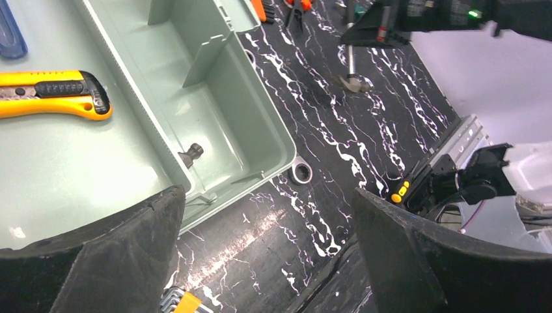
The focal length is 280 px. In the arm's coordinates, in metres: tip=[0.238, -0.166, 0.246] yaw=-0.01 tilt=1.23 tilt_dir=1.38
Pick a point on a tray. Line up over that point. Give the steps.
Tray: at (85, 166)
Spot straight below the gripper: (206, 214)
Offset right in the picture ≈ -0.097 m
Offset up in the picture ≈ 0.028 m
Picture right, in the arm's axes = (cos(yaw), sin(yaw)) = (cos(-0.01), sin(-0.01)) = (1.000, -0.010)
Picture up, in the arm's axes = (-sin(yaw), cos(yaw)) = (0.010, 1.000)
Move = offset right × picture right + offset up × picture up = -0.097 × (1.000, -0.010) + 0.028 × (0.010, 1.000) = (-0.097, 0.029) m
Goal = tip + move = (0.238, -0.166) + (-0.097, 0.029) = (0.141, -0.137) m
Distance to move = √((-0.097)² + 0.029²) = 0.101 m
Lined up already (within 0.02 m)? 0.101 ≥ 0.02, so no
